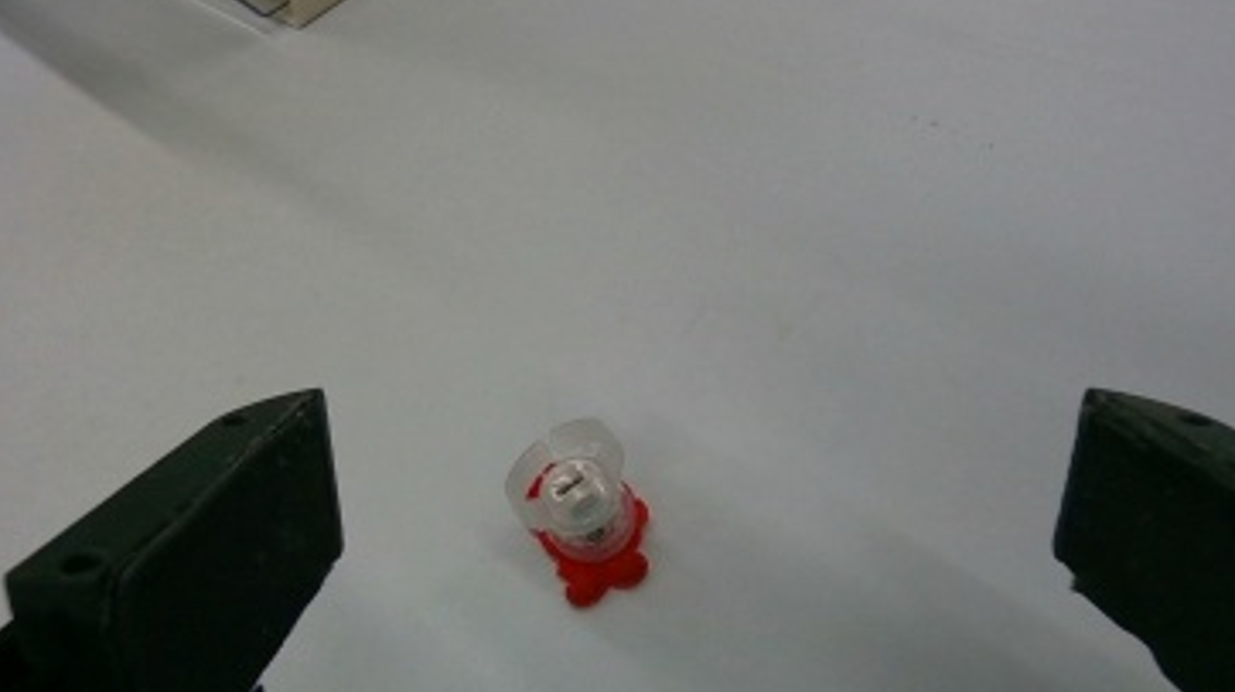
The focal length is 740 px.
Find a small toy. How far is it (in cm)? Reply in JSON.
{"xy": [581, 506], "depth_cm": 12.7}
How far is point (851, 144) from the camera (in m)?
0.183
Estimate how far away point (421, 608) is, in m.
0.132
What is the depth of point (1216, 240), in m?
0.151
